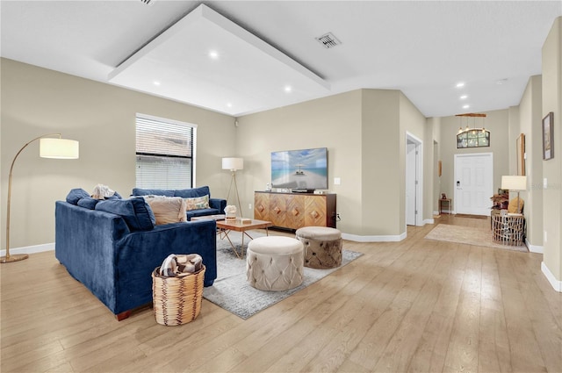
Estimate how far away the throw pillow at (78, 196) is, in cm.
297.5
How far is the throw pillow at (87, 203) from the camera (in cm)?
255.7
